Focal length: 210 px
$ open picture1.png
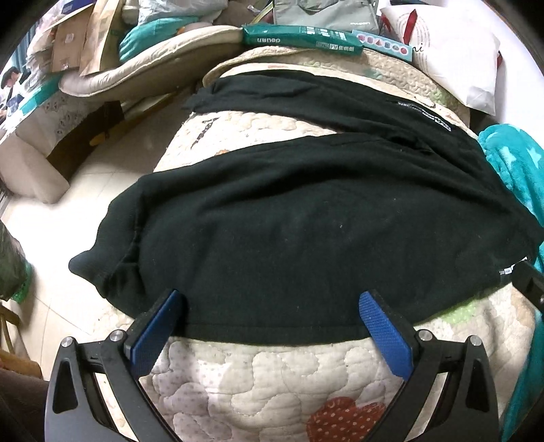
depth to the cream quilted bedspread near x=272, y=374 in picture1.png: 3.4 inches
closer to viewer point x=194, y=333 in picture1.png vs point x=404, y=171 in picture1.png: point x=194, y=333 in picture1.png
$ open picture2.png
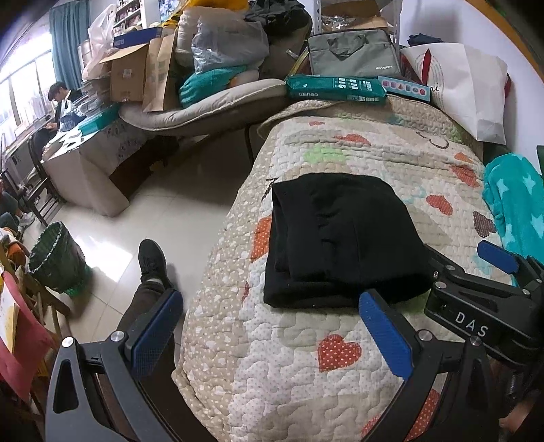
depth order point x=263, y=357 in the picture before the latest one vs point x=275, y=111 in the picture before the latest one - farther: point x=275, y=111 in the picture before the latest one
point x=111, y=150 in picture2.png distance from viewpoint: 31.0 inches
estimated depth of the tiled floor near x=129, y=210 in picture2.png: 36.1 inches
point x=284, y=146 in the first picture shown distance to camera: 6.6 inches
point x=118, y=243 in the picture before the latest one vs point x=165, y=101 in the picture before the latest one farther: point x=165, y=101 in the picture before the latest one
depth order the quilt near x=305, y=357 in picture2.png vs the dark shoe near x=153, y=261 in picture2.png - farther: the dark shoe
